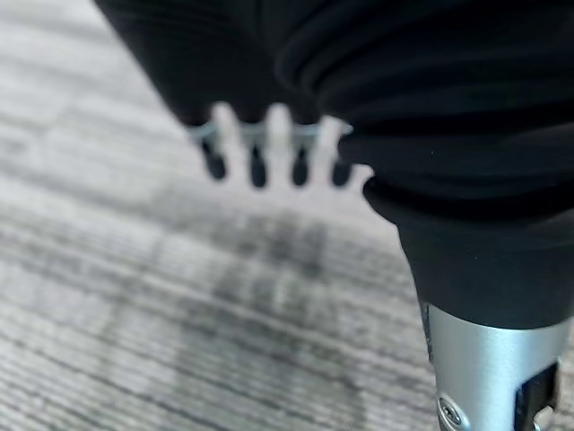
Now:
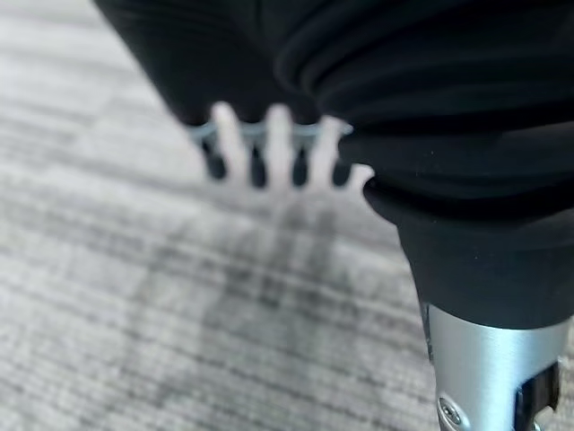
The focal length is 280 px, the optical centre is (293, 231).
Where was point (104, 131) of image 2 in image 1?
[55, 141]
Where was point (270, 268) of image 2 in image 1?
[214, 296]
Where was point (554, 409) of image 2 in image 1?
on the gripper
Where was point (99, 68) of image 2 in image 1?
[59, 73]
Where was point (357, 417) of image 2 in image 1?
out of view
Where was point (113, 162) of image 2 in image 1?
[61, 175]
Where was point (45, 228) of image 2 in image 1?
out of view
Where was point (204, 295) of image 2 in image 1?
[141, 325]
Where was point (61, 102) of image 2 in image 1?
[14, 108]
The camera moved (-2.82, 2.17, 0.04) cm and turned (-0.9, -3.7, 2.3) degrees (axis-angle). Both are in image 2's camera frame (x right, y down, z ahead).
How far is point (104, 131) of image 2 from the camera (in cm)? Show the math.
Same point in image 1: (55, 141)
Lens distortion: small
Corrected for the turn = (55, 141) rotated by (0.9, 3.7, -2.3) degrees = (80, 150)
Shift in x = 80 - 104 = -24 px
Pixels from centre = 80 - 293 = -213 px
Depth = (focal length × move right - pixels from centre × move ahead) / shift = (280 × (-2.82) - (-213) × 0.04) / (-24) = (-789.6 - (-8.52)) / (-24) = -781.08 / (-24) = 32.5 cm
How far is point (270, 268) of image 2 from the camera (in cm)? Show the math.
Same point in image 1: (214, 296)
Lens distortion: small
Corrected for the turn = (214, 296) rotated by (0.9, 3.7, -2.3) degrees = (236, 293)
Shift in x = 236 - 270 = -34 px
Pixels from centre = 236 - 293 = -57 px
Depth = (focal length × move right - pixels from centre × move ahead) / shift = (280 × (-2.82) - (-57) × 0.04) / (-34) = (-789.6 - (-2.28)) / (-34) = -787.32 / (-34) = 23.2 cm
